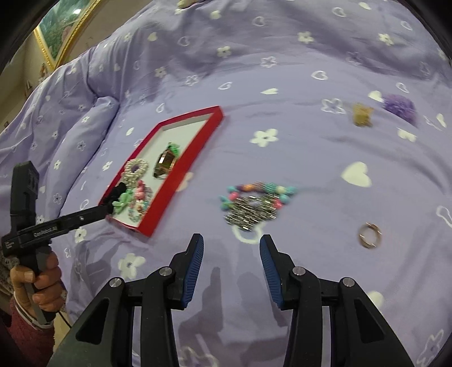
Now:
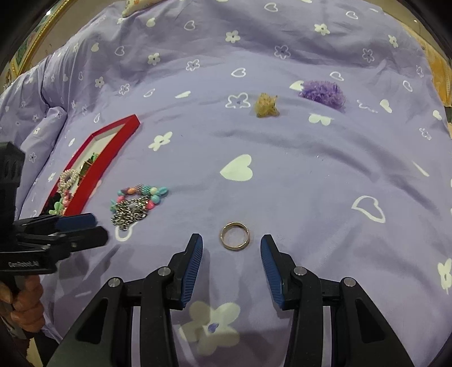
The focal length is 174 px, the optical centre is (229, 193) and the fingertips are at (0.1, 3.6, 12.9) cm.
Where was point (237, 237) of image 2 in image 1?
[371, 237]
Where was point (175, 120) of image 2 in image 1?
[274, 117]
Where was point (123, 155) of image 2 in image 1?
[215, 147]
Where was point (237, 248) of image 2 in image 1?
[374, 246]
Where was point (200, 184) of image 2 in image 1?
[326, 187]
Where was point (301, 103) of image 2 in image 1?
[386, 116]
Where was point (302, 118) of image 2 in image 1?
[392, 131]
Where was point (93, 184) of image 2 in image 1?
[180, 177]
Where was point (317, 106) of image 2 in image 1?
[399, 120]
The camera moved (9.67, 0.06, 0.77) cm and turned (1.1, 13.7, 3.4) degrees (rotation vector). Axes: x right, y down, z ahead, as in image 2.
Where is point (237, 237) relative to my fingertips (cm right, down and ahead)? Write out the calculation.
Match in image 1: (371, 237)
Lens distortion: too large to triangulate
Depth ≈ 13.7 cm
Right of the camera ≈ 0.7 cm
Down from the camera ≈ 3.6 cm
Offset = (right, down, depth) − fingertips = (0.7, 3.6, 13.7) − (0.1, 3.6, 12.9) = (0.6, 0.0, 0.8) cm
Would the fingertips close on that exact spot? maybe
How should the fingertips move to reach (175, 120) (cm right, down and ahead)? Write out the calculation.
Match in image 1: (274, 117)
Lens distortion: too large to triangulate
Depth ≈ 27.8 cm
Right of the camera ≈ -9.5 cm
Down from the camera ≈ -13.0 cm
Offset = (right, down, depth) − fingertips = (-9.5, -13.0, 27.8) − (0.1, 3.6, 12.9) = (-9.6, -16.6, 14.9) cm
Would the fingertips close on that exact spot? no
